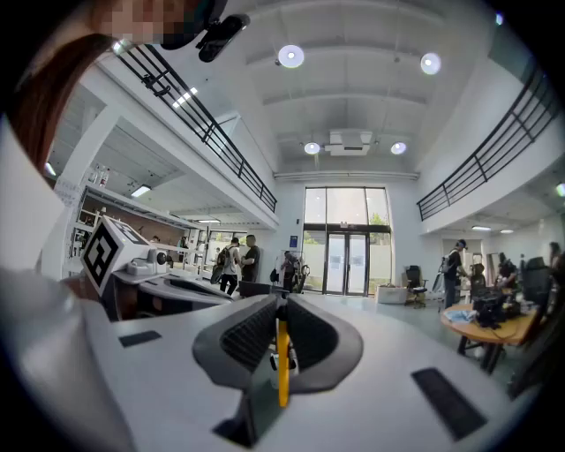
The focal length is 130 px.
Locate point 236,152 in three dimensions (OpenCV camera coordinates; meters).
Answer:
(-1.136, -1.752, 2.794)

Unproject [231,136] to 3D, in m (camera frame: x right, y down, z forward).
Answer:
(-1.282, -2.199, 2.752)

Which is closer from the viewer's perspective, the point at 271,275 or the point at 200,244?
the point at 271,275

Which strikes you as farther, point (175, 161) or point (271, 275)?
point (271, 275)

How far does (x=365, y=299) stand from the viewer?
3512mm

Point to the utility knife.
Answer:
(282, 362)

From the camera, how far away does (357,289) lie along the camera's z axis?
13.061ft

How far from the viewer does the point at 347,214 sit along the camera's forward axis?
15.226 feet

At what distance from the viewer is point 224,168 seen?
2.292 m

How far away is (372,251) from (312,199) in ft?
9.467

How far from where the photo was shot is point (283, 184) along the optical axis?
535.3 centimetres

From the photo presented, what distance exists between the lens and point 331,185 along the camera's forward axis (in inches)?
196.68

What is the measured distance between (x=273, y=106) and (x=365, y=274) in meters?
6.166

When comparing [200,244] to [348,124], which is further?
[200,244]

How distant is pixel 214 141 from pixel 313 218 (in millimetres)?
3893

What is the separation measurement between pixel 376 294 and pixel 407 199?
11.823 feet

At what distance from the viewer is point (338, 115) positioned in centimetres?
322.7

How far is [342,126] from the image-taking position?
3.587m
